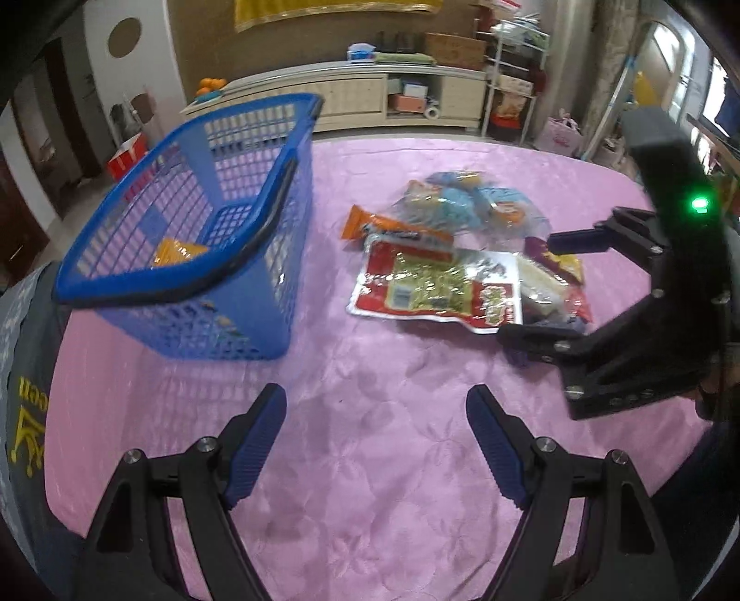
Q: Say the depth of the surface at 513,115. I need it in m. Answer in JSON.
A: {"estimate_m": 1.256}
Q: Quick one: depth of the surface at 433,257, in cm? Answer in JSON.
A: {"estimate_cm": 24.5}
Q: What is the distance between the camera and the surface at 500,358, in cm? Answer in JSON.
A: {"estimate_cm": 20.5}
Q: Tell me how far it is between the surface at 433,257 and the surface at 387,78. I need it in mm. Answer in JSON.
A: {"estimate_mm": 1438}
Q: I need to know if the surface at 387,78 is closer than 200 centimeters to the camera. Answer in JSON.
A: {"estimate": true}
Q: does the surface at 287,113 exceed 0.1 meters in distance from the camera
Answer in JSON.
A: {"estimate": true}
